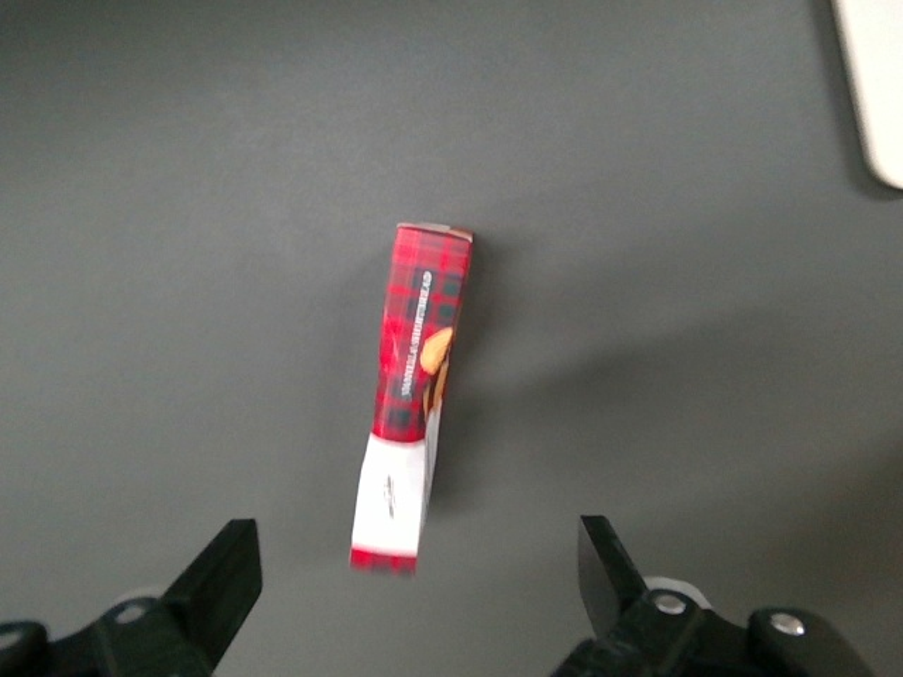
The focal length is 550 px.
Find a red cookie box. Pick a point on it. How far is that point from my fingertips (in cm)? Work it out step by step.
Where the fingertips would meet: at (414, 521), depth ≈ 16.3 cm
Red cookie box: at (412, 382), depth ≈ 30.5 cm
Forward = object depth - fingertip depth = 30.5 - 16.3 = 14.2 cm
Right of the fingertips ≈ -1.2 cm
Down from the fingertips ≈ -3.2 cm
Distance = √(forward² + right² + down²) = √(14.2² + (-1.2)² + (-3.2)²) = 14.6 cm
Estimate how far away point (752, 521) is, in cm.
42.2
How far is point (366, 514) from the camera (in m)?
0.320
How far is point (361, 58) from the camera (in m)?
0.358
